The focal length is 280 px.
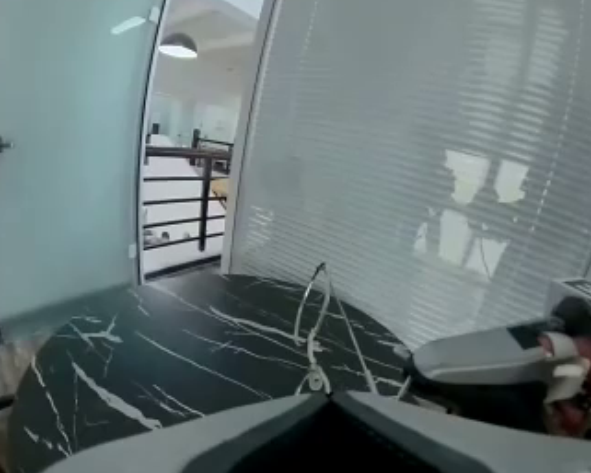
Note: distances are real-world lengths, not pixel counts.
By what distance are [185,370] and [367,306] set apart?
21.07 inches

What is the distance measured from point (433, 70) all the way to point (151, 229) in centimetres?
212.4

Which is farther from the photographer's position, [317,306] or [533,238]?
[317,306]

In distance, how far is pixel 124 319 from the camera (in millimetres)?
557

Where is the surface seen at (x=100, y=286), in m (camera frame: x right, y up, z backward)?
(-1.241, -0.293, -1.586)

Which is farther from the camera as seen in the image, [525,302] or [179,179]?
[179,179]

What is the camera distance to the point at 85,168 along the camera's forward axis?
4.416 ft

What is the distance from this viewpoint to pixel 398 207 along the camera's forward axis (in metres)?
0.712

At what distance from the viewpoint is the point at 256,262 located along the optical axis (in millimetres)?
1034

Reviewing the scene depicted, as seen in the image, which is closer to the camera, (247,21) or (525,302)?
(525,302)

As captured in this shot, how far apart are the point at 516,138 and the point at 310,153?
1.875 feet

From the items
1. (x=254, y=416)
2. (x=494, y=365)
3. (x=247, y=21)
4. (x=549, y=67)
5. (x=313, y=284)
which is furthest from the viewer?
(x=247, y=21)

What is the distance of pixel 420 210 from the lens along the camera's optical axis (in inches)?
26.68

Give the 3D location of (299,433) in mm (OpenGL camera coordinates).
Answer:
(0, -65, -80)

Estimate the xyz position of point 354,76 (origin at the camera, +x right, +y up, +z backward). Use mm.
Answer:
(161, 466, -740)

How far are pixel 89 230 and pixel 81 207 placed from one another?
0.488 ft

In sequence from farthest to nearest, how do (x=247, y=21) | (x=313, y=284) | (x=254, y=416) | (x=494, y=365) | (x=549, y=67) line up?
(x=247, y=21)
(x=313, y=284)
(x=549, y=67)
(x=494, y=365)
(x=254, y=416)

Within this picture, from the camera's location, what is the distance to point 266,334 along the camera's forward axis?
605mm

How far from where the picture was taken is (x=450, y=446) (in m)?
0.056

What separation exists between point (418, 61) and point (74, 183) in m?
1.657

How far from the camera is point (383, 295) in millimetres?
760

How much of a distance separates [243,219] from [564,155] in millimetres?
1000

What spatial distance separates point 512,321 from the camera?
55.6 centimetres
